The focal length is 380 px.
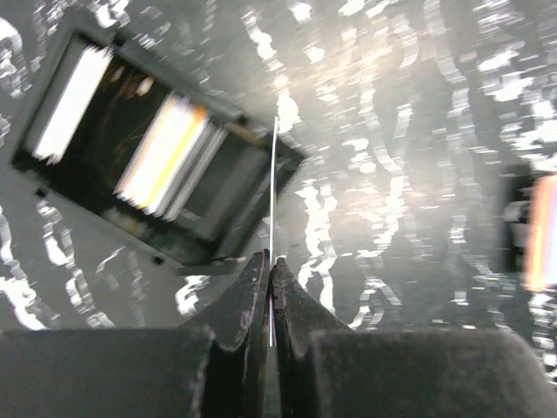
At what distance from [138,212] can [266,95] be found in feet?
0.460

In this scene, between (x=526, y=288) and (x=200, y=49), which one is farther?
(x=526, y=288)

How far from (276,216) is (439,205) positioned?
5.89 inches

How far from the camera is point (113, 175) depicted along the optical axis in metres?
0.289

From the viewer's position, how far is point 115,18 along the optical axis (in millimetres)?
293

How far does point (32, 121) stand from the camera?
24.5 cm

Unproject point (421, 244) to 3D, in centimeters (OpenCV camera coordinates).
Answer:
(13.4, 3.3, 35.3)

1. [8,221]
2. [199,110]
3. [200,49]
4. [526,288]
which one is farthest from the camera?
[526,288]

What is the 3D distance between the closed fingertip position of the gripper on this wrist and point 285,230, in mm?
194

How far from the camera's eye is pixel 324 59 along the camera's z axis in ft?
1.009

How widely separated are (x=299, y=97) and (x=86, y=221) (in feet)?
0.623

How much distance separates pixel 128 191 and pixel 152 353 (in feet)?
0.923

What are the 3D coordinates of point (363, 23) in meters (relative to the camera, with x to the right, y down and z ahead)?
(0.068, -0.149, 0.302)

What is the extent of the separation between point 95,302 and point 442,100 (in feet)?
1.192

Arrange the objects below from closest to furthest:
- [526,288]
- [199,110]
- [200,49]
[199,110] < [200,49] < [526,288]

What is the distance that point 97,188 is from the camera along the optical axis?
11.16 inches

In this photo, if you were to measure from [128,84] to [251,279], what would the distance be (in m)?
0.231

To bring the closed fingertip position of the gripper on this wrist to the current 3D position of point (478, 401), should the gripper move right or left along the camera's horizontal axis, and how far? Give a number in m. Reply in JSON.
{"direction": "right", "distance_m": 0.019}

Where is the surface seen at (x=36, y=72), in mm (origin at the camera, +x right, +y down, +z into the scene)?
(-196, -110, 300)

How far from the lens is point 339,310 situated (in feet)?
1.201

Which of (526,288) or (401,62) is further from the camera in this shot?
(526,288)

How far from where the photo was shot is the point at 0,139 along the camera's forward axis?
1.022 ft

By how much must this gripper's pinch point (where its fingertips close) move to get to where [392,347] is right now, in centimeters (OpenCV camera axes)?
(1.4, -0.7, -11.7)

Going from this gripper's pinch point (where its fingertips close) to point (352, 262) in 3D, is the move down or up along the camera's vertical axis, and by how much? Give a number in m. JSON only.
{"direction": "down", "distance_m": 0.031}

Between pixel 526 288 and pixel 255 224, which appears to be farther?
pixel 526 288

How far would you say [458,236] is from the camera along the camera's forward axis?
35.2cm

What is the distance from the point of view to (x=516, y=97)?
12.68 inches
